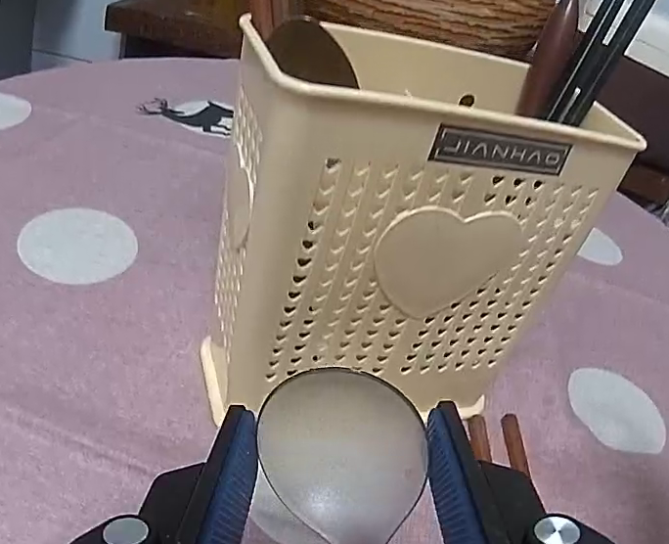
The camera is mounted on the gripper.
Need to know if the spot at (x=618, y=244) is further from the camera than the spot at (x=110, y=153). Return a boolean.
True
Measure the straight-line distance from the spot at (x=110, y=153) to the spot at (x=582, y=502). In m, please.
~0.364 m
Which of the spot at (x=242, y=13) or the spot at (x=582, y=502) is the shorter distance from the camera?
The spot at (x=582, y=502)
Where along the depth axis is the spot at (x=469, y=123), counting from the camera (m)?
~0.168 m
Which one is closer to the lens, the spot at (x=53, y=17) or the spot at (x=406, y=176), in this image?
The spot at (x=406, y=176)
